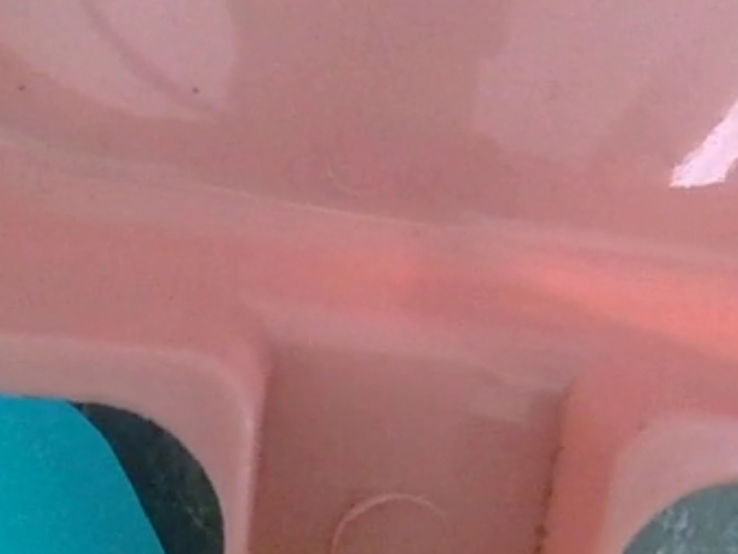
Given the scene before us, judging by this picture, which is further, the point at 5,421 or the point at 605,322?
the point at 5,421

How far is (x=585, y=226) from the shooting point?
3.16 inches

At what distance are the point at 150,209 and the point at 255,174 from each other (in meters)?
0.010

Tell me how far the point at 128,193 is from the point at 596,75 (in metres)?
0.044

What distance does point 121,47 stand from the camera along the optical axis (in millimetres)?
78

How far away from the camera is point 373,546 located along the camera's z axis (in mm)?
67

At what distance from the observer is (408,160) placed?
80 millimetres

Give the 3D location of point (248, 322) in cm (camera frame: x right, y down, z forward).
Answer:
(-0.9, 0.3, 6.5)

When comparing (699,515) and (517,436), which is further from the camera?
(699,515)

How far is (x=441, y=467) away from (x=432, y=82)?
35mm

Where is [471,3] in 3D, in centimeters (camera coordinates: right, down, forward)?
(0.9, -2.4, 7.7)

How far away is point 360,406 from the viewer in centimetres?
6.5

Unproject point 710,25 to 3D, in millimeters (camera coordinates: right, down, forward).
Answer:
(30, -22, 78)

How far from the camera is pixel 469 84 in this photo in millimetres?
79

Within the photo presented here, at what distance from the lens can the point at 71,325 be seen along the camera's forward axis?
0.062 m

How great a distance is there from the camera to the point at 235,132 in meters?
0.079

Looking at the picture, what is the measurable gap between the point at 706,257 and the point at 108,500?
2.67 inches

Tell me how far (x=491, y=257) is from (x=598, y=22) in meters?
0.023

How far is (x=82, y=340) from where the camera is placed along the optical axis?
60mm

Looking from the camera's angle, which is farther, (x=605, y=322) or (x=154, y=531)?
(x=154, y=531)
